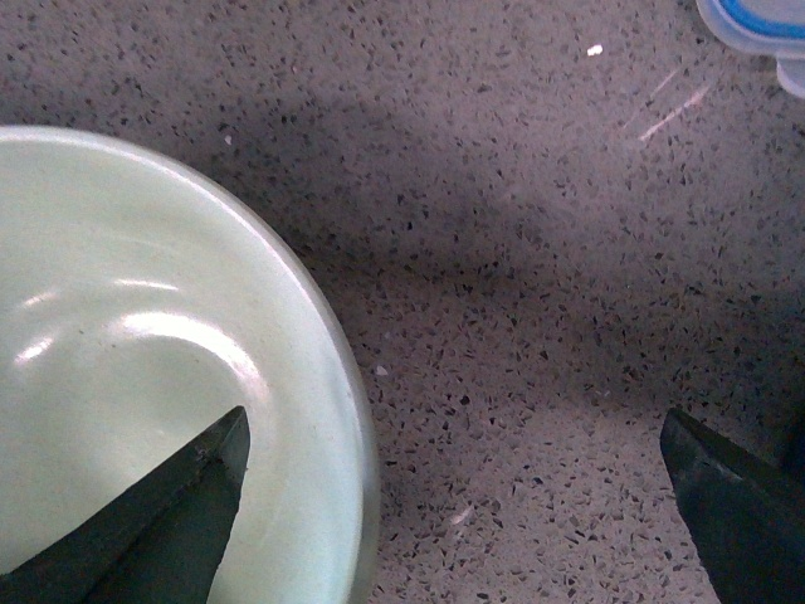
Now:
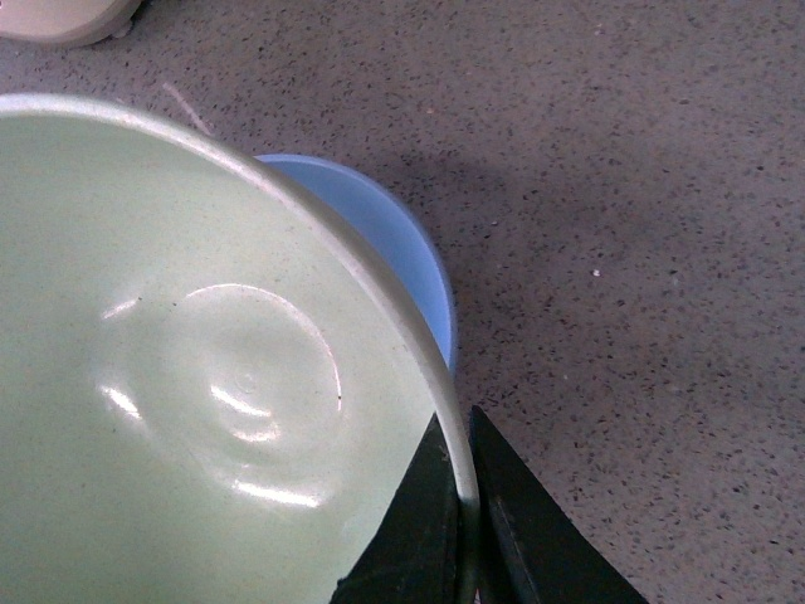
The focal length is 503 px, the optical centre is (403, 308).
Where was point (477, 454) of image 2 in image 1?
on the gripper
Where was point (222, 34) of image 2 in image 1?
out of view
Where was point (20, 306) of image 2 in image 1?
out of view
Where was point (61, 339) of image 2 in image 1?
out of view
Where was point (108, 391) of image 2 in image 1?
out of view
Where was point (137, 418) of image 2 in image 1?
out of view
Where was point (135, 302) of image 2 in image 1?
out of view
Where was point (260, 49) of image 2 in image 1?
out of view
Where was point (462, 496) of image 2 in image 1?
on the gripper
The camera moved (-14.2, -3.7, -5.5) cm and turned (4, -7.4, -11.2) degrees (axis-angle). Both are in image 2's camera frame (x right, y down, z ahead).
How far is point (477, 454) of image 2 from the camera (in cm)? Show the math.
Match in image 1: it moves with the camera, so can't triangulate
Depth by eye ~ 8.3 cm
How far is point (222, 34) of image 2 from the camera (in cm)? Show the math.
Match in image 1: out of view, so can't triangulate
Depth by eye ~ 26.0 cm
